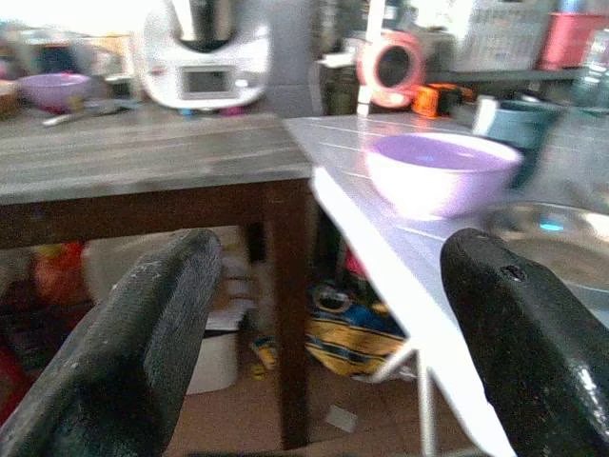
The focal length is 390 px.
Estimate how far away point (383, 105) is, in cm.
85.7
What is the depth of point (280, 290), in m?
0.670
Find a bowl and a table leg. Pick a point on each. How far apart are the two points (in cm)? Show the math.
Bowl: at (432, 175), depth: about 33.6 cm
Table leg: at (286, 195), depth: about 57.8 cm
Offset across the image: about 13.9 cm
Depth offset = 57.8 - 33.6 = 24.2 cm
Total distance = sqrt(offset across the image^2 + depth offset^2) = sqrt(13.9^2 + 24.2^2) = 27.9 cm
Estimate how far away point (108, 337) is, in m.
0.059
